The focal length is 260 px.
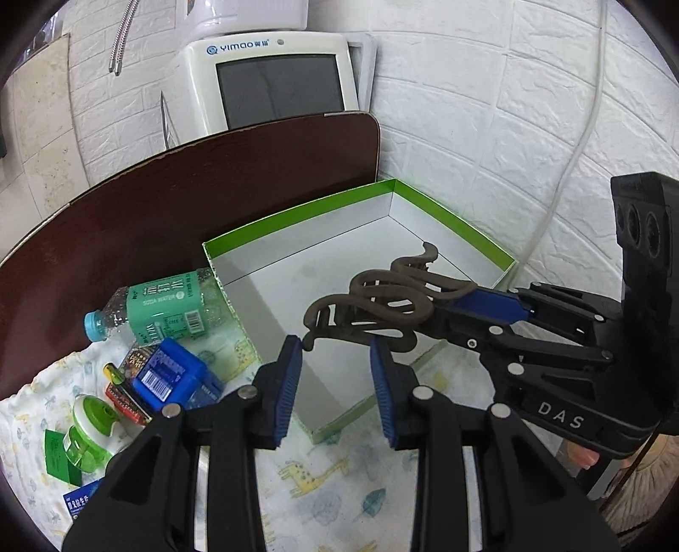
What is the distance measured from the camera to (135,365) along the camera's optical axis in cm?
18.4

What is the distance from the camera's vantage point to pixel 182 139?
31.5 cm

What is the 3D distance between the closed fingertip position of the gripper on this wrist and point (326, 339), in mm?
118

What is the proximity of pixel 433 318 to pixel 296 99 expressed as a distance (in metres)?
0.277

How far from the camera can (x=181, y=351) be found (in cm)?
16.8

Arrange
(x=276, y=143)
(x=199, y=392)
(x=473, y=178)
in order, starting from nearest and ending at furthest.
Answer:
1. (x=199, y=392)
2. (x=276, y=143)
3. (x=473, y=178)

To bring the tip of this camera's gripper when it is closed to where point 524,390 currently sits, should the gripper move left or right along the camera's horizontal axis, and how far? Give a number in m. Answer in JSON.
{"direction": "right", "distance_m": 0.064}

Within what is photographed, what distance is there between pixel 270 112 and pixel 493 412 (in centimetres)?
31.0

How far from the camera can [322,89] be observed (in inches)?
10.28

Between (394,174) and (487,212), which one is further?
(394,174)

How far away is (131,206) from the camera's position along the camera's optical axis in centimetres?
16.3

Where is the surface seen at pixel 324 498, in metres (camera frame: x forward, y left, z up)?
(0.144, 0.013, -0.167)

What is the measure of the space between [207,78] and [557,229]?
0.389 metres

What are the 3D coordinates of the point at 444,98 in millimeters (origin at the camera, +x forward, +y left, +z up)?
(229, -118, 205)

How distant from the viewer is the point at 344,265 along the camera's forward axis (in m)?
0.313

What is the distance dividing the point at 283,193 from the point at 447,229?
0.675 feet

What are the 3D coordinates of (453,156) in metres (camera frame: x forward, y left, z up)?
(0.264, -0.132, 0.143)

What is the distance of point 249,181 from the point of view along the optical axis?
9.15 inches

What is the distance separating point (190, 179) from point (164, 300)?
109 millimetres

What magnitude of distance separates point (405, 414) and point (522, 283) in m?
0.277

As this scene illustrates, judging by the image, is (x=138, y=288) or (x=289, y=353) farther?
(x=138, y=288)

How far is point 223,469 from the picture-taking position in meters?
0.045

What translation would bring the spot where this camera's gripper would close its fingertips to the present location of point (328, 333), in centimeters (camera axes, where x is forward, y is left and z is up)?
(0.3, 0.6, 0.6)

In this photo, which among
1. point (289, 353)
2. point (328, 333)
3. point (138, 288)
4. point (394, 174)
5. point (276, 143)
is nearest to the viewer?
point (289, 353)

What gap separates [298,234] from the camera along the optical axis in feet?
0.990

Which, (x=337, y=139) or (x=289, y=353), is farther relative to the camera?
(x=337, y=139)

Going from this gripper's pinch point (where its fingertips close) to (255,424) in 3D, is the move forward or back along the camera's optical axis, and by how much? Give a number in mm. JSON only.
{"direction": "back", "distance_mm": 66}
